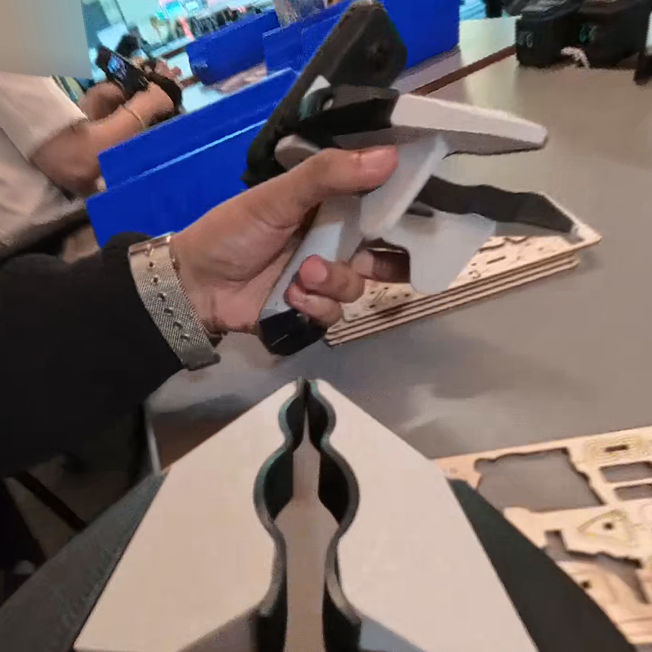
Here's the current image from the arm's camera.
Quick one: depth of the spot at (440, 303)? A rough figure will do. 34 cm
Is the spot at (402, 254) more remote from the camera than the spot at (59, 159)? no
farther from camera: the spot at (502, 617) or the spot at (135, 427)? the spot at (135, 427)
